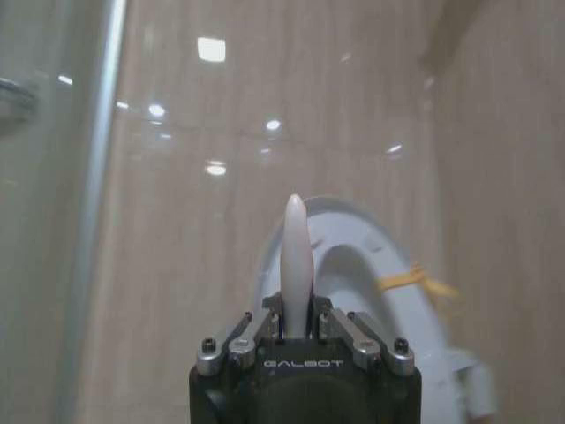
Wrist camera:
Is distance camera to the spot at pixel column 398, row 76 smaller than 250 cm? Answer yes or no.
Yes
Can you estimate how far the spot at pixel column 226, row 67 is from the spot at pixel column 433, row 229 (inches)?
33.4
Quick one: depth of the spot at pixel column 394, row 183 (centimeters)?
101.9
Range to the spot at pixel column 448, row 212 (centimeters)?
101.2
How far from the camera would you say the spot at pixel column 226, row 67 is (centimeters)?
100.5
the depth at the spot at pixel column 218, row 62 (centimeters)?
100.2
